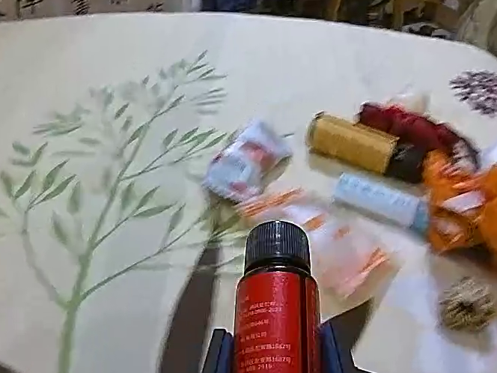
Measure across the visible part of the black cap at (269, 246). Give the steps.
True size ≈ 1.8 cm
Opposite edges: (245, 246), (308, 246)
Size in the image = 308 - 245 = 63 px
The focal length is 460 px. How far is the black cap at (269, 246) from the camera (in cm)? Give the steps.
Depth = focal length * true size / size in the image = 460 * 1.8 / 63 = 13.1 cm
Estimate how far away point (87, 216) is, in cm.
22.3
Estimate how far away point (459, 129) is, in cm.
32.7
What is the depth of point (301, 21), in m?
0.463
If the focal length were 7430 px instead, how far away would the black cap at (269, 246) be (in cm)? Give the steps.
Depth = focal length * true size / size in the image = 7430 * 1.8 / 63 = 212.3 cm
